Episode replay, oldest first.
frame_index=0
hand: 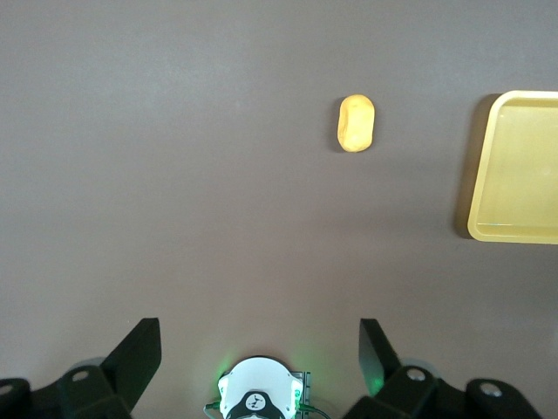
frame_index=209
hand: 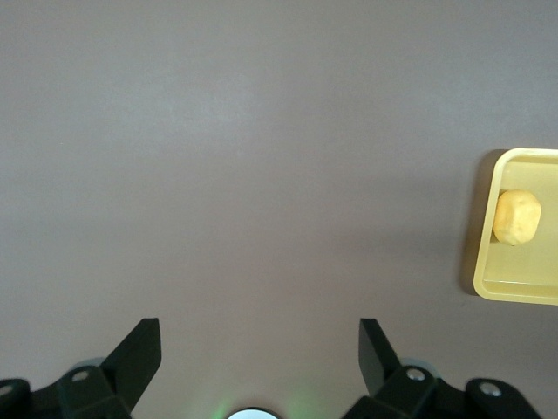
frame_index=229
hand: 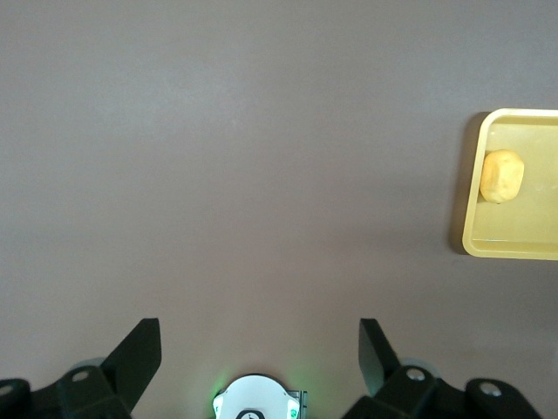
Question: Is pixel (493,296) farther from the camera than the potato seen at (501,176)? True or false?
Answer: True

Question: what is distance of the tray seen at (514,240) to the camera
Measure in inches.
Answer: 24.4

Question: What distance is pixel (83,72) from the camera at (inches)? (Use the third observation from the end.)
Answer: 22.6

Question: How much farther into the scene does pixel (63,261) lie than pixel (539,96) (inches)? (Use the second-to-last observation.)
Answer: 5.0

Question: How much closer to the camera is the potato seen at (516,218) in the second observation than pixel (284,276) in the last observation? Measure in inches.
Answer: 4.7

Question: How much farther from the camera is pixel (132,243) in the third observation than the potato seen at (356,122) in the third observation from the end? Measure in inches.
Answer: 4.7

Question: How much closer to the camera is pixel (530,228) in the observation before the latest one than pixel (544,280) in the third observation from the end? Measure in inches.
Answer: 4.2

